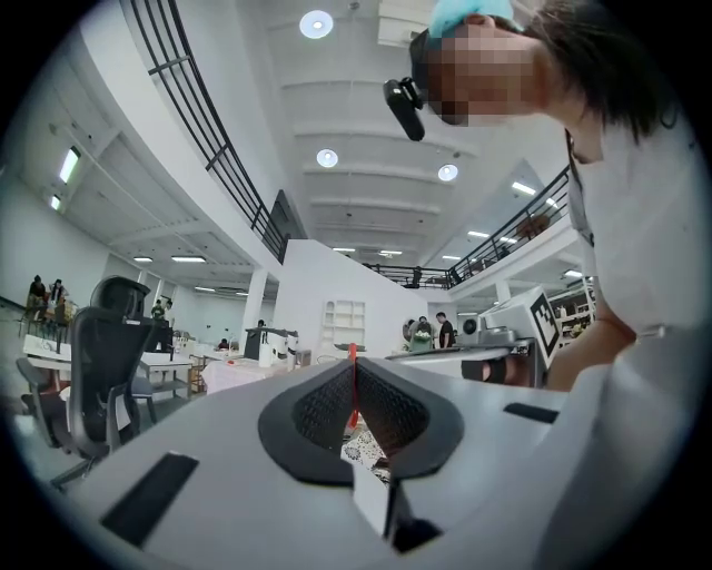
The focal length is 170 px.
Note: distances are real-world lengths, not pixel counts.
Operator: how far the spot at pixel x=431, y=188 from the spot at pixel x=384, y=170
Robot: Around 1.77m.
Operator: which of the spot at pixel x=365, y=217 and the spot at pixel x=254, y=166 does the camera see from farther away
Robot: The spot at pixel x=365, y=217.
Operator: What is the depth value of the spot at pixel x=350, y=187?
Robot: The spot at pixel x=350, y=187 sits about 5.25m away.
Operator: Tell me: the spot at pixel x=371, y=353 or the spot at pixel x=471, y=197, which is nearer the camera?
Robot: It's the spot at pixel x=371, y=353.
